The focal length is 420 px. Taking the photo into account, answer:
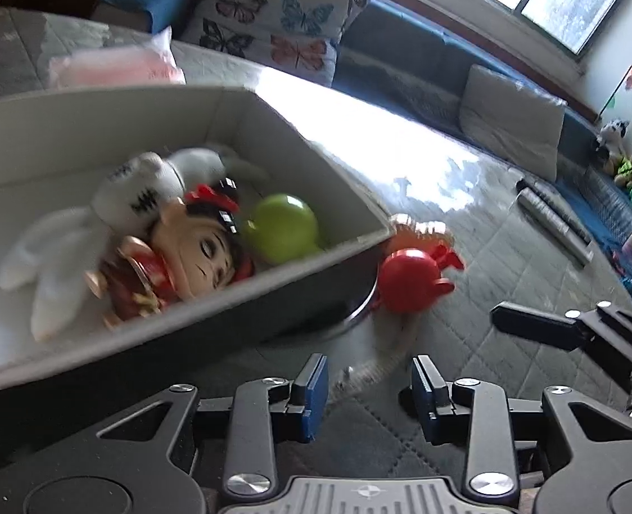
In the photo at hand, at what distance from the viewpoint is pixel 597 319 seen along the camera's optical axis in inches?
7.86

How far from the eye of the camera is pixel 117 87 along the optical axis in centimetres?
25.3

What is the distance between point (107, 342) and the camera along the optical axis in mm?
137

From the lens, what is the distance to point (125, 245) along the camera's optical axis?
0.637 feet

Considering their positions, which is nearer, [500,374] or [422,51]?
[500,374]

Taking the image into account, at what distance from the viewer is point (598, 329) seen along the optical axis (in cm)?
18.9

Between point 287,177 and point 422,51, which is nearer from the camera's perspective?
point 287,177

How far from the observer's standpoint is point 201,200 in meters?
0.216

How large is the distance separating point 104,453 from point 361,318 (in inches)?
9.50

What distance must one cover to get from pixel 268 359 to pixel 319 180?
0.435ft

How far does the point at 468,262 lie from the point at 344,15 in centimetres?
138.8

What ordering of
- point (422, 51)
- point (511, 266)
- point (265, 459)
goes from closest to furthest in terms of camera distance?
1. point (265, 459)
2. point (511, 266)
3. point (422, 51)

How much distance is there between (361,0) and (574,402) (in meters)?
1.731

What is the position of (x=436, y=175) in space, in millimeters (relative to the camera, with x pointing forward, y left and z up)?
(522, -154, 107)

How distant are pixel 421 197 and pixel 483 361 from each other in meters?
0.216

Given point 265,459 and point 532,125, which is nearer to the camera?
point 265,459

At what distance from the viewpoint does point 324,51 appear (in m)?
1.443

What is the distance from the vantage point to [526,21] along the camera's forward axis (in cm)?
215.9

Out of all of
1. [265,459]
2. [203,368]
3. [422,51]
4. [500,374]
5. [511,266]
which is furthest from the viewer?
[422,51]

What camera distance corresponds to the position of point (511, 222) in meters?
0.522

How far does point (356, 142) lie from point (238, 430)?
45.3 centimetres

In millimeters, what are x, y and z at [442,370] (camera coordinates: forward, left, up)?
(284, -90, -82)

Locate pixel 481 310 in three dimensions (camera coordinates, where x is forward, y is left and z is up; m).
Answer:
(0.354, -0.147, -0.048)
